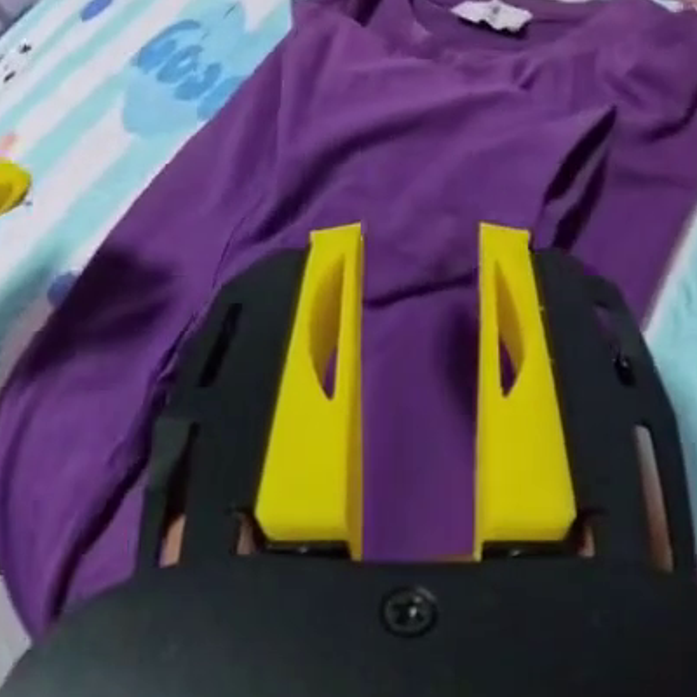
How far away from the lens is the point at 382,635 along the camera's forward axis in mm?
51

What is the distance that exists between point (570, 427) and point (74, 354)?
350 millimetres

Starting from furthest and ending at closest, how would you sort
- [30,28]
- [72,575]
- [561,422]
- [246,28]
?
[30,28] > [246,28] > [72,575] > [561,422]

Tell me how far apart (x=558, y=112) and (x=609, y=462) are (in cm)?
27.8

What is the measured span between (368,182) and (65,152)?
373mm

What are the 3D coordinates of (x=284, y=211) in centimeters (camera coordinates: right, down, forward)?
(-4.2, -8.6, 30.6)

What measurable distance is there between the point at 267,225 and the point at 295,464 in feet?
0.839

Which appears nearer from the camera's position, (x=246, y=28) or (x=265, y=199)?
(x=265, y=199)

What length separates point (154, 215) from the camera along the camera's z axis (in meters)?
0.361

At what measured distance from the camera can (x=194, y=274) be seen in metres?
0.327

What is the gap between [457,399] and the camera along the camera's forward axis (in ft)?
0.791

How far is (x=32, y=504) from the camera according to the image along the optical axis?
1.016ft

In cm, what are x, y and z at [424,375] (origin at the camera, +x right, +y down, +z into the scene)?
(3.8, 1.4, 24.9)

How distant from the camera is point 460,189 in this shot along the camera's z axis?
0.268m

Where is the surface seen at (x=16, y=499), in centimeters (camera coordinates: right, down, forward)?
(-24.4, 12.1, 32.0)

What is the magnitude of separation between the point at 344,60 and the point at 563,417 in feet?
1.131

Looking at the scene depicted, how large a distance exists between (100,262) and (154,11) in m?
0.402

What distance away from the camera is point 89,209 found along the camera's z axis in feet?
1.345

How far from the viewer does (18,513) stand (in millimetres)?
315

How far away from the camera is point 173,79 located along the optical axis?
44.4 cm

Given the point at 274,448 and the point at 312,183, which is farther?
the point at 312,183

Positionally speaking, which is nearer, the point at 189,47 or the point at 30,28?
the point at 189,47

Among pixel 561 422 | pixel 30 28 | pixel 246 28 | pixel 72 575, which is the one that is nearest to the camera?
pixel 561 422
